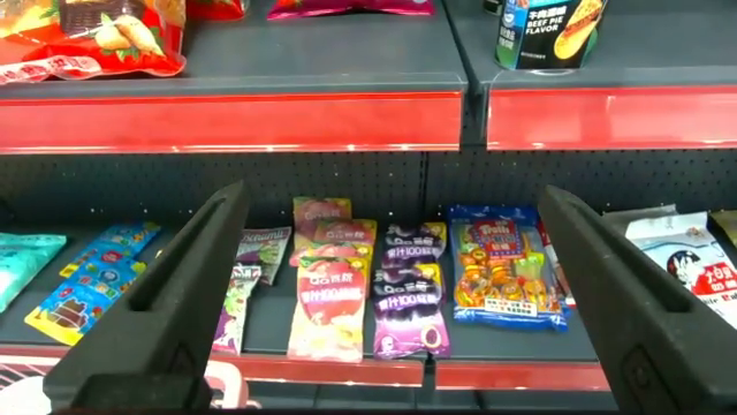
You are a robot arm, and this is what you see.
Would you say point (267, 102) is behind point (458, 286), depth-wise, from the camera's view? (Y/N) -> N
Find the distance between point (514, 19) and the camera. Measure in cm. -> I'd estimate 25.0 cm.
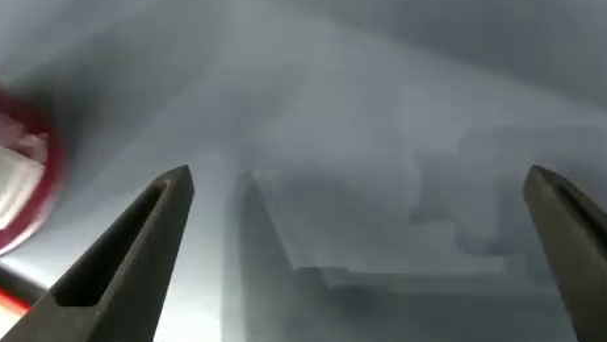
Would you say point (570, 29) is behind point (484, 255), depth-wise, from the camera's view? (Y/N) -> Y
Find the distance between point (526, 297) and the camera. Measure in cm. -> I'd estimate 13.5 cm.
